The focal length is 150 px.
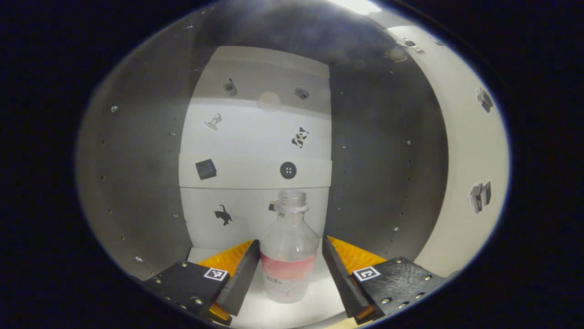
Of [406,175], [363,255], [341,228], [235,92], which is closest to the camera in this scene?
[363,255]

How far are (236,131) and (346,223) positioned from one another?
1.183 feet

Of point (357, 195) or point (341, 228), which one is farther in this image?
point (341, 228)

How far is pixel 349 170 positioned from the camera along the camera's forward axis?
0.330 meters

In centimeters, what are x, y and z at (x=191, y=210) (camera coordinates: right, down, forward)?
(-22.1, 10.9, 25.9)

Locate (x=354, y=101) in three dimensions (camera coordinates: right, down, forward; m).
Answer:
(0.158, -0.186, 0.301)

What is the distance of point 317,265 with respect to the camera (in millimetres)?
244

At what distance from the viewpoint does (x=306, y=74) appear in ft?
1.209

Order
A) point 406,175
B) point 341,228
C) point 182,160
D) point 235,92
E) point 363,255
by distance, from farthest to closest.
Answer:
1. point 341,228
2. point 235,92
3. point 182,160
4. point 406,175
5. point 363,255

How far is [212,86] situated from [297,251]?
402 millimetres

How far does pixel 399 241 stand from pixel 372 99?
0.326 meters

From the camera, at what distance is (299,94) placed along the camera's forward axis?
0.362 meters

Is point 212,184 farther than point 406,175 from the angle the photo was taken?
Yes

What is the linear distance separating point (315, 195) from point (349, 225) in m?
0.130

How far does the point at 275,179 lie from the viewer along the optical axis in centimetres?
33.9

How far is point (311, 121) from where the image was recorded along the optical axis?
377 millimetres

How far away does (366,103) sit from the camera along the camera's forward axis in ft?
0.876

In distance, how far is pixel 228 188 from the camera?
297 mm

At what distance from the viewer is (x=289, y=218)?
4.98 inches

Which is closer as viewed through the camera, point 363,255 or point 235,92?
point 363,255

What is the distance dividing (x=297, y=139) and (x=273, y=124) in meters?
0.072

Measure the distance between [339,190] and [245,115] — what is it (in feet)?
1.028

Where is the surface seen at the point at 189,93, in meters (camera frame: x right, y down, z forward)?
(-0.226, -0.187, 0.224)
